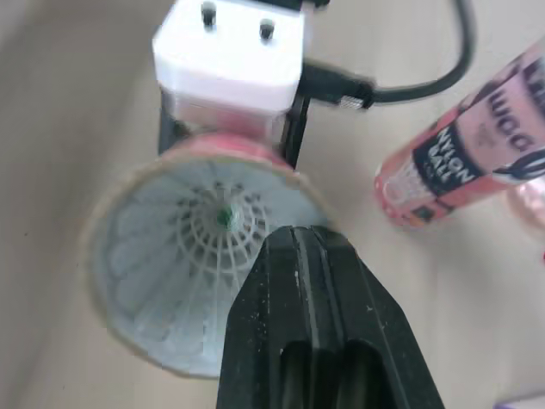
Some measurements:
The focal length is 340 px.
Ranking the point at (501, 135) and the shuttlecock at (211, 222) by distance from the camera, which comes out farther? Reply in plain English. Of the pair the point at (501, 135) and the shuttlecock at (211, 222), the one farther out is the point at (501, 135).
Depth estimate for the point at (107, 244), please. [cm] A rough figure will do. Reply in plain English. The estimated depth of the point at (107, 244) from the camera is 9 cm.
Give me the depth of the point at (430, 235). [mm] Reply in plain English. The point at (430, 235) is at a depth of 286 mm.
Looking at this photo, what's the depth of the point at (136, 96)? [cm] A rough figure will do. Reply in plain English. Relative to the camera, the point at (136, 96) sits at a depth of 23 cm.
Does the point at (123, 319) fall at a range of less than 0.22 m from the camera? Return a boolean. true
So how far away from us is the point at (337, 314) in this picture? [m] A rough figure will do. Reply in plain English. The point at (337, 314) is at a depth of 0.06 m.
